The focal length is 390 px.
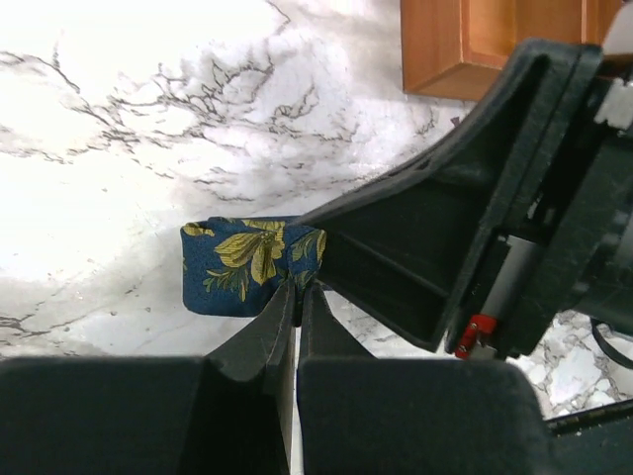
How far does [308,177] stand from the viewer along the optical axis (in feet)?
0.683

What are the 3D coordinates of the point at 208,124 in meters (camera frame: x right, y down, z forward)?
(-0.054, -0.057, 0.188)

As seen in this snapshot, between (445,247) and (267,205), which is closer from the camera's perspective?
(445,247)

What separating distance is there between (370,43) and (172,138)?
123mm

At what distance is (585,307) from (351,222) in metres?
0.079

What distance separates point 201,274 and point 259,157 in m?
0.074

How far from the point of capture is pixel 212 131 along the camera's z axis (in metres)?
0.188

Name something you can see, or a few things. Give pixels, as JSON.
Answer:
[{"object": "navy tie", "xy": [242, 265]}]

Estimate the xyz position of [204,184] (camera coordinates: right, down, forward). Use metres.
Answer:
(-0.056, -0.028, 0.188)

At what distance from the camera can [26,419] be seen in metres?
0.031

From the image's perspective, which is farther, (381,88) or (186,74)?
(381,88)

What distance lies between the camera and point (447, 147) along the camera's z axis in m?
0.112

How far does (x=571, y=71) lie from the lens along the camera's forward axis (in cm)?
9.0

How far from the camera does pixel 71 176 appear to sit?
16.7cm

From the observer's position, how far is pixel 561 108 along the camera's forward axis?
0.093 m

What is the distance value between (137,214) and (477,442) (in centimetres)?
17.8

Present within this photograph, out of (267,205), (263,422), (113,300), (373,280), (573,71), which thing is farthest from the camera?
(267,205)

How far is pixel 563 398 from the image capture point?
294mm
